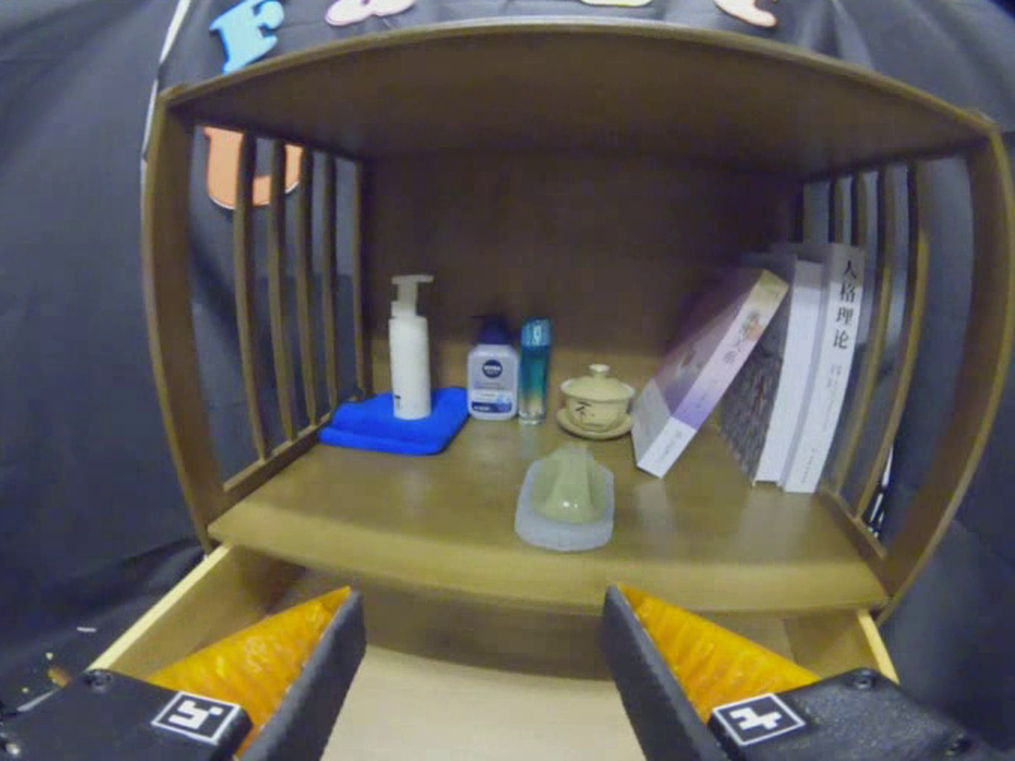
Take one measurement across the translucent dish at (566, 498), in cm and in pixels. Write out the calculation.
Actual size: about 7.0 cm
Edge pixels: (519, 493), (613, 501)
Size in pixels = sqrt((613 - 519)^2 + (501 - 493)^2) = 94 px
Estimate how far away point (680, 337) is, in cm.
52.7
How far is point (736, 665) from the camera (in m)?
0.09
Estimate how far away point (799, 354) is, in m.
0.36
